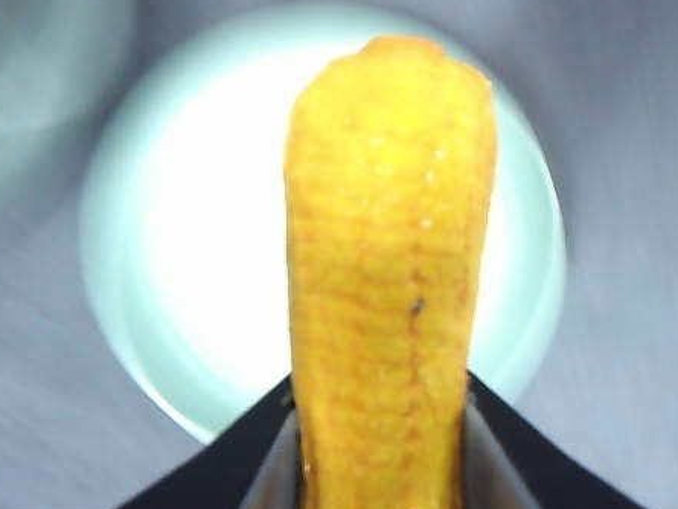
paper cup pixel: paper cup not visible
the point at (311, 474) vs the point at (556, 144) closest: the point at (311, 474)
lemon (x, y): lemon not visible
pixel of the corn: (387, 297)
